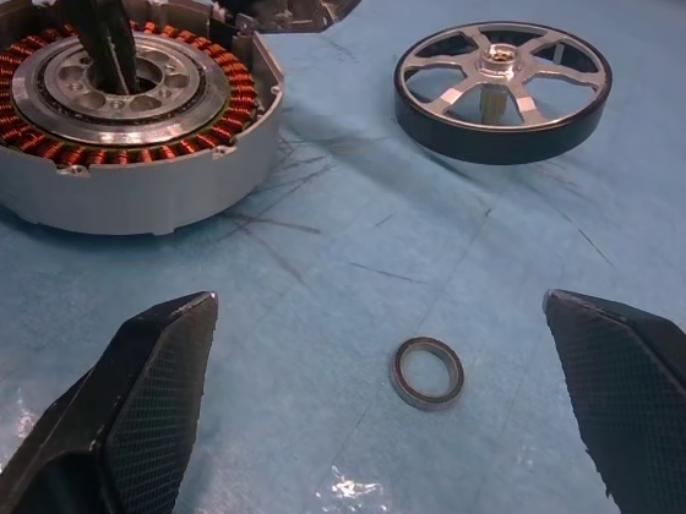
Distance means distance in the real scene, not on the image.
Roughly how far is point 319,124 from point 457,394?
120mm

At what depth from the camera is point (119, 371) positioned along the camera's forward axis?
0.066 m

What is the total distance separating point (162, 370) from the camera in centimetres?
7.2

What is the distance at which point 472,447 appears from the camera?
0.126 meters

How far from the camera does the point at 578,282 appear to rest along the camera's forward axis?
0.172 m

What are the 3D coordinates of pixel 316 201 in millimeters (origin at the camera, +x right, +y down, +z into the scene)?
(-9, -19, 169)

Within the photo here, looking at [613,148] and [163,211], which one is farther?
[613,148]

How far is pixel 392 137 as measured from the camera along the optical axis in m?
0.202

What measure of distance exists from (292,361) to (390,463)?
0.116 feet

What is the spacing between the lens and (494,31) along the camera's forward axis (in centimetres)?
22.4

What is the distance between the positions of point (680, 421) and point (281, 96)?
126 mm

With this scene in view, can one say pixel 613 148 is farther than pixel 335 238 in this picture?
Yes

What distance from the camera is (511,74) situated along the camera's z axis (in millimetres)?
196

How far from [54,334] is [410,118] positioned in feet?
0.484

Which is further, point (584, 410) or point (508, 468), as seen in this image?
point (508, 468)

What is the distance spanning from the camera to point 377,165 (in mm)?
189

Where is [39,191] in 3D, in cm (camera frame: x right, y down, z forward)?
(-7.7, -1.7, 11.9)

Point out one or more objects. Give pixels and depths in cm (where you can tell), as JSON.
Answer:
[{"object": "spoked rotor", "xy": [504, 88], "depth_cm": 19.4}, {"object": "small dark ring", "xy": [428, 371]}]
